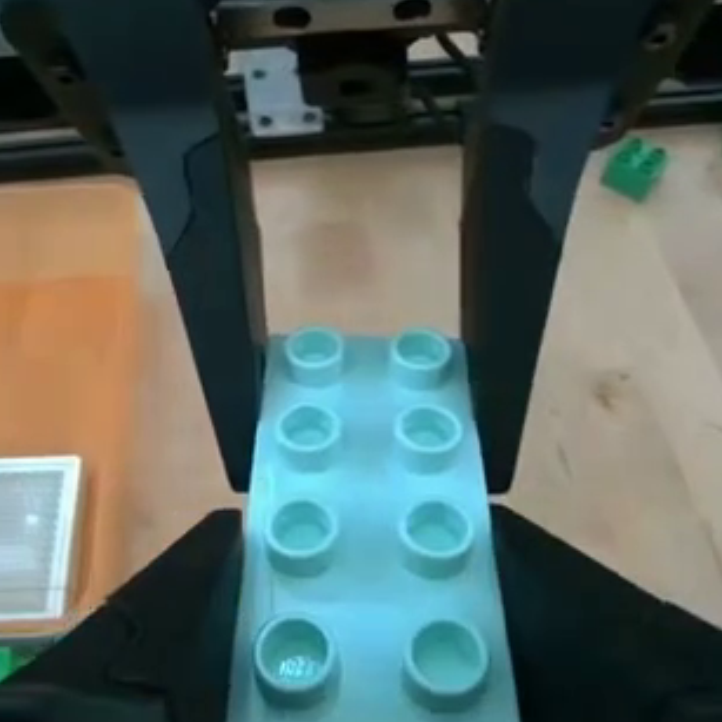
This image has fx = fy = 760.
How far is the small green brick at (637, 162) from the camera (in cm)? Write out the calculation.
Real size ≈ 3.7 cm
Endpoints: (622, 194), (647, 143)
Size in the image = √((647 − 622)² + (194 − 143)²) = 57 px
Distance from the camera = focal length × real size ÷ size in the image = 760 × 3.7 ÷ 57 = 49.3 cm
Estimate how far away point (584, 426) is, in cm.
42.1
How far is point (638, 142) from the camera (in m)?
0.515
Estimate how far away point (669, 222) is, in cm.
50.1
